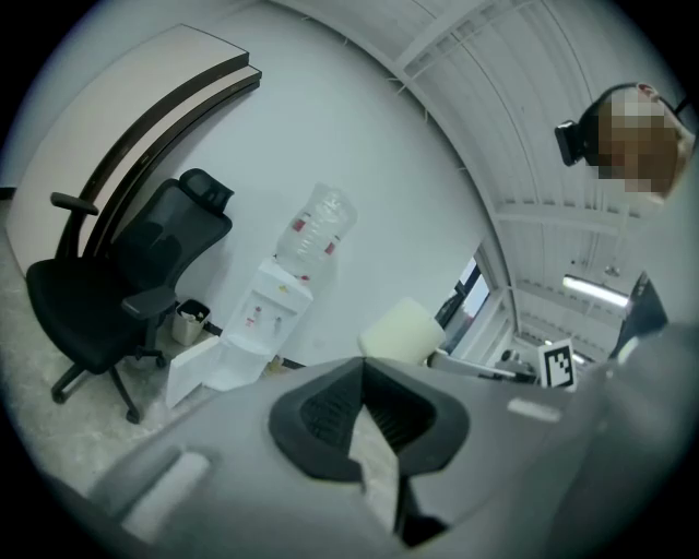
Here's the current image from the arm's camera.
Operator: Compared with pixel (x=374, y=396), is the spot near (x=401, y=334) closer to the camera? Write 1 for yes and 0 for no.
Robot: 0
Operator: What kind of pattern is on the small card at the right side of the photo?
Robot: Black and white square blocks
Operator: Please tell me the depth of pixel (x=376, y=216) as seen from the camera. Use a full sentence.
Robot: By my estimate, pixel (x=376, y=216) is 1.243 m from the camera.
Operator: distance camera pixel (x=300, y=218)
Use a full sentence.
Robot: The distance from the camera to pixel (x=300, y=218) is 0.718 m.
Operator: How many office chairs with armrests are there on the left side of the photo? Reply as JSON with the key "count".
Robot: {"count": 1}
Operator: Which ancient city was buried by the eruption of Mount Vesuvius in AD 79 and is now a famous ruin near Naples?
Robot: Pompeii
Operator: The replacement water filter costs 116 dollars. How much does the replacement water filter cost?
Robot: The replacement water filter costs 116 dollars.
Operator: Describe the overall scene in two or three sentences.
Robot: This is a tilted fisheye view of a bright indoor room with white walls and a white ceiling. A water dispenser stands by the wall near a black seat and some leaning boards, and a dark gripper reaches in from the bottom. Part of a person with a pixelated face is visible at the upper right.
